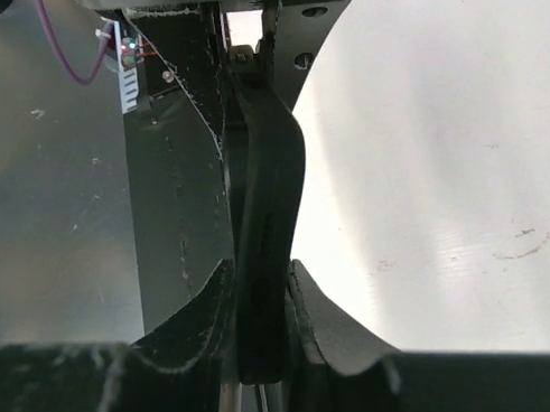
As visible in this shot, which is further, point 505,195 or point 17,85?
point 17,85

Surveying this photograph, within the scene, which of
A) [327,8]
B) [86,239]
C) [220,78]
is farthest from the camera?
[86,239]

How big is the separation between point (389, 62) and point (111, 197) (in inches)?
14.05

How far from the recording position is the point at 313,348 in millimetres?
74

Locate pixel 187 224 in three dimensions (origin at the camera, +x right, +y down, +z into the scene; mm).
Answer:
(-98, 21, 488)

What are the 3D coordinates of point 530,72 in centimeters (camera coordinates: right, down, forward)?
(21.9, -11.4, 37.6)

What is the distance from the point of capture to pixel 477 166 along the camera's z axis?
38.0cm

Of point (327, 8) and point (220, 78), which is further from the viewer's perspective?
point (220, 78)

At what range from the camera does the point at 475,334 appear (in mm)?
360

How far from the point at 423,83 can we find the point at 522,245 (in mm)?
168

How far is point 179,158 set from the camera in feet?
1.66

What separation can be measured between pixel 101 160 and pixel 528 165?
0.47 metres

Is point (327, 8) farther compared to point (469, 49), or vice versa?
point (469, 49)

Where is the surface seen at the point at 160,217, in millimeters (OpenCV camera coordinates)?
(-132, 14, 502)

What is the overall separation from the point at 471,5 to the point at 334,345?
0.42 m

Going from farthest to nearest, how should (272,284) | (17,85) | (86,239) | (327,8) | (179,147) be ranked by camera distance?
(17,85)
(86,239)
(179,147)
(327,8)
(272,284)

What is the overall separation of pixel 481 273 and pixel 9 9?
2.464 ft

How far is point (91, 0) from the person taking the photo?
3.18 inches

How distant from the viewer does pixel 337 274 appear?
0.41 m

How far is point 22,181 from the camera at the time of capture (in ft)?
1.99

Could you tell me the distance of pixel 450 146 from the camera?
1.283 ft

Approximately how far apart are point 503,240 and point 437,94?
0.14 m

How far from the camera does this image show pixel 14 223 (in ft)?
1.98
